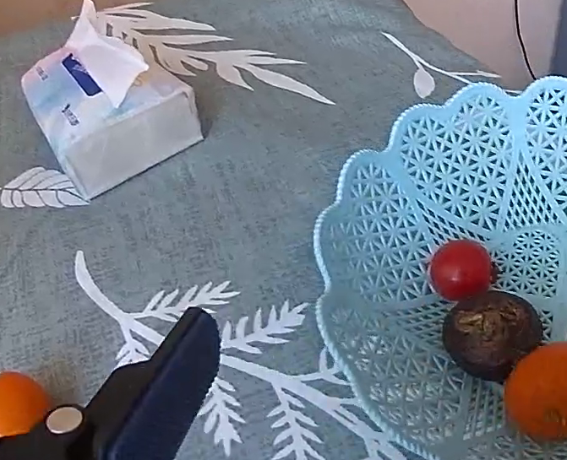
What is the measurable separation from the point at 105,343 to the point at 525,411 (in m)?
0.19

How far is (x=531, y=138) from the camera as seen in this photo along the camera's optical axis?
0.823ft

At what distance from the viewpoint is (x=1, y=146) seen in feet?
1.18

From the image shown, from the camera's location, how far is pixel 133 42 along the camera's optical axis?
43.3 cm

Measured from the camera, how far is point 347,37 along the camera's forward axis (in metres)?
0.42

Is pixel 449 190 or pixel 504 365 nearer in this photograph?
pixel 504 365

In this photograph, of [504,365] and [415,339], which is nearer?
[504,365]

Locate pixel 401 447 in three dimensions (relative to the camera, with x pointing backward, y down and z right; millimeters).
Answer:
(-191, 88, 43)

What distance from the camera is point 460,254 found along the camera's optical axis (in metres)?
0.22

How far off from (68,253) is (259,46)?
0.798 feet

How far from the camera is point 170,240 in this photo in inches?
11.00

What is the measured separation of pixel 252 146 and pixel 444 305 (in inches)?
6.27

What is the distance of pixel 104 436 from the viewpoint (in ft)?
0.26

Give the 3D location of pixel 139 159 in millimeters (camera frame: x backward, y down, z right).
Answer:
(-315, -42, -91)

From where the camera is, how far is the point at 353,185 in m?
0.23

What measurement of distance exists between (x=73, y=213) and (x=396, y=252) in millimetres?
191

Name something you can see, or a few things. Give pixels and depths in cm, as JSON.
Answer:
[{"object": "tissue box", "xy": [109, 114], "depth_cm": 28.9}, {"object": "dark brown fruit", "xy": [491, 332], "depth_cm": 19.2}, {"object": "red fruit", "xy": [461, 268], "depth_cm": 21.9}]

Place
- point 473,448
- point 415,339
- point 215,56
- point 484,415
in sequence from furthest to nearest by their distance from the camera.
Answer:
point 215,56, point 415,339, point 484,415, point 473,448
